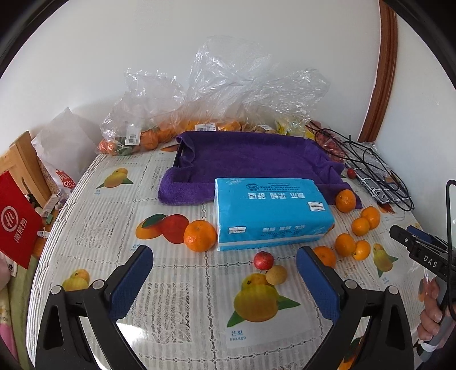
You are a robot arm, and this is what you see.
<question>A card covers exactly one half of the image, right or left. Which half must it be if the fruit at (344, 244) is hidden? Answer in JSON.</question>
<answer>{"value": "right"}</answer>
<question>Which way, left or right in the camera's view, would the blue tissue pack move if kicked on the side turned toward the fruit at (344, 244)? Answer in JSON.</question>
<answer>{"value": "left"}</answer>
